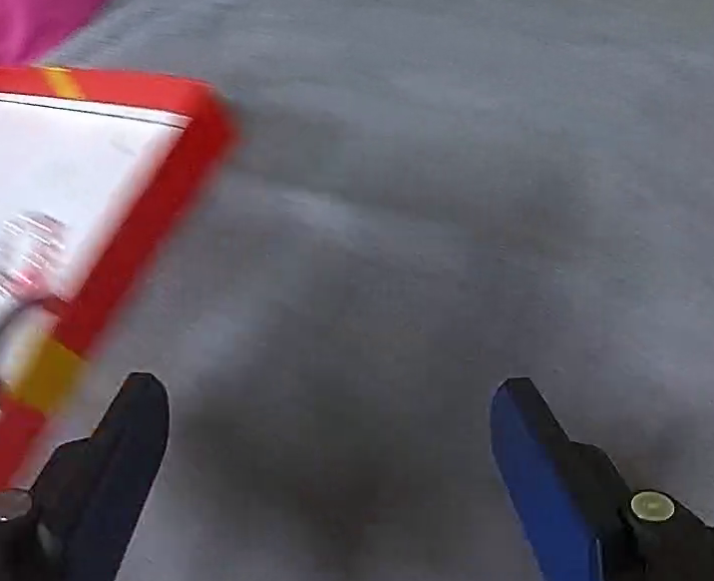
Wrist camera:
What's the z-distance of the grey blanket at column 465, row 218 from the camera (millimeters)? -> 202 millimeters
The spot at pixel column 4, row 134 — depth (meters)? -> 0.323 meters
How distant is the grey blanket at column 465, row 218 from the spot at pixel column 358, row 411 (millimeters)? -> 73 millimeters
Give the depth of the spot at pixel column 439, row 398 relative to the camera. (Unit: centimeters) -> 17.3 centimeters
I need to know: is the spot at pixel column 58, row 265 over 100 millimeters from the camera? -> yes
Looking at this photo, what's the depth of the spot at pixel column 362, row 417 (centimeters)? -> 17.7 centimeters
